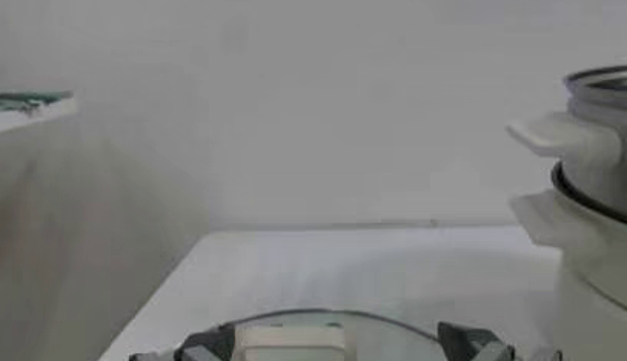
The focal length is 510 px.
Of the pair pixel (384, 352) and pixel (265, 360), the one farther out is pixel (384, 352).
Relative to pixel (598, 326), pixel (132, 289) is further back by 0.466 meters.
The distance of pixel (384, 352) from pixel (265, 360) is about 0.124 meters.
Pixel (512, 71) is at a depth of 0.639 meters.
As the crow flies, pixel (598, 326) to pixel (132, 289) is 0.668 meters.
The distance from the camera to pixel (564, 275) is 0.363 meters.
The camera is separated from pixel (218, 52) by 0.678 meters.
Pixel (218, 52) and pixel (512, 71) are 0.377 meters apart.
